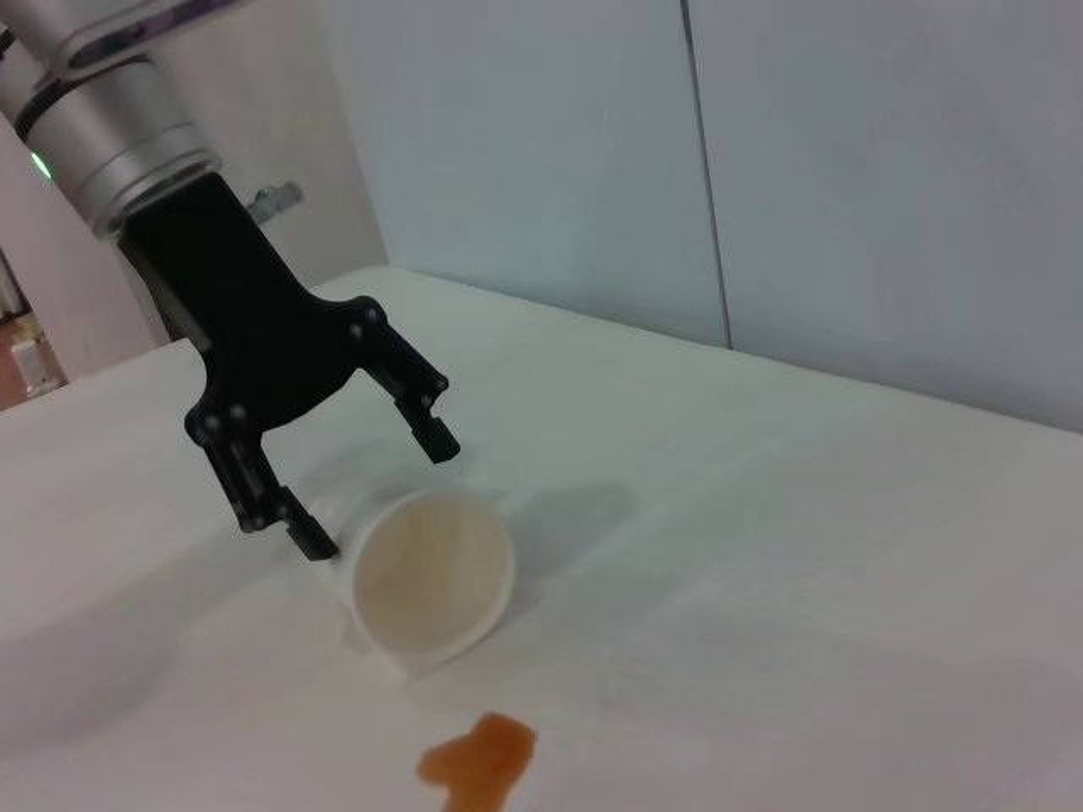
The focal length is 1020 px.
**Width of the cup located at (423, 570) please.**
Somewhere near 80 millimetres.

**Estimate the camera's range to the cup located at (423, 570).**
444 millimetres or so.

